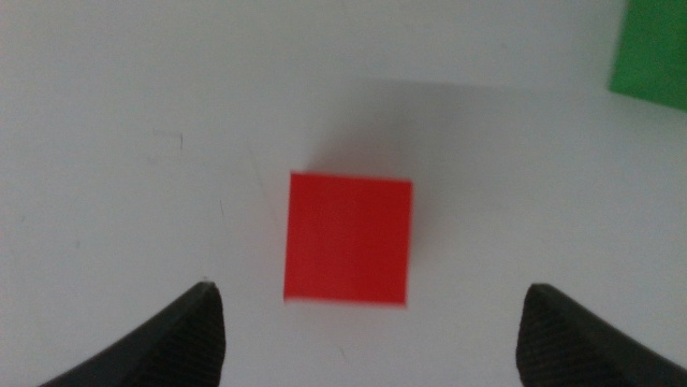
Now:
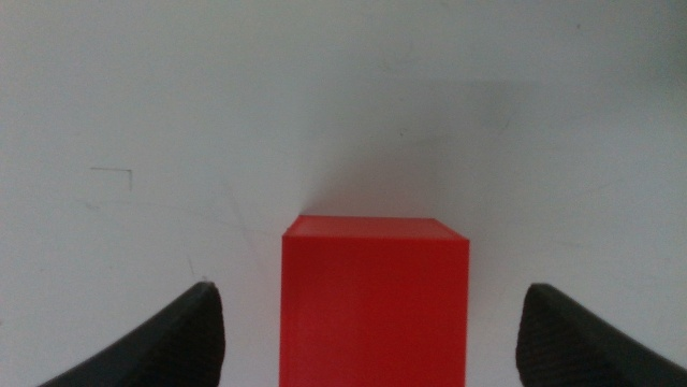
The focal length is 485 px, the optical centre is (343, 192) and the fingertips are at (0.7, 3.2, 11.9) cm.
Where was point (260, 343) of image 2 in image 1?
[269, 268]
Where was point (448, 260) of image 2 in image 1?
[397, 198]
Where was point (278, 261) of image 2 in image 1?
[285, 206]
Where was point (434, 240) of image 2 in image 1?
[389, 181]
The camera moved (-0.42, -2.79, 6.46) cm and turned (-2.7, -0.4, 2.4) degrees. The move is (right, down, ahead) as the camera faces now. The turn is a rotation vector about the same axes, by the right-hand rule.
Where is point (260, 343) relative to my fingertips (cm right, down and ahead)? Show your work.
Same point in image 1: (269, 268)
Lens distortion: small
Without the rotation = (269, 268) rotated by (2.7, 0.4, -2.4) degrees = (276, 248)
Disparity in y = 248 - 343 = -95 px
Pixels from centre = 248 - 192 = 56 px
Depth = (focal length * move down - pixels from centre * move ahead) / disparity = (485 * (-2.79) - 56 * 6.46) / (-95) = (-1353.15 - 361.76) / (-95) = -1714.91 / (-95) = 18.1 cm
Right of the camera = (x - centre x) * depth / focal length = (260 - 343) * 18.1 / 485 = -3.1 cm
Down from the camera = (y - centre y) * depth / focal length = (343 - 192) * 18.1 / 485 = 5.6 cm
Offset = (right, down, depth) - fingertips = (-3.1, 5.6, 18.1) - (0.7, 3.2, 11.9) = (-3.8, 2.4, 6.2) cm
Would closing now pinch that exact spot? no
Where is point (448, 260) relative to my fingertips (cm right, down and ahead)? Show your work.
Same point in image 1: (397, 198)
Lens distortion: small
Without the rotation = (397, 198) rotated by (2.7, 0.4, -2.4) degrees = (400, 173)
Disparity in y = 173 - 260 = -87 px
Pixels from centre = 173 - 192 = -19 px
Depth = (focal length * move down - pixels from centre * move ahead) / disparity = (485 * (-2.79) - (-19) * 6.46) / (-87) = (-1353.15 - (-122.74)) / (-87) = -1230.41 / (-87) = 14.1 cm
Right of the camera = (x - centre x) * depth / focal length = (448 - 343) * 14.1 / 485 = 3.1 cm
Down from the camera = (y - centre y) * depth / focal length = (260 - 192) * 14.1 / 485 = 2.0 cm
Offset = (right, down, depth) - fingertips = (3.1, 2.0, 14.1) - (0.7, 3.2, 11.9) = (2.4, -1.2, 2.2) cm
Would closing now pinch that exact spot? no
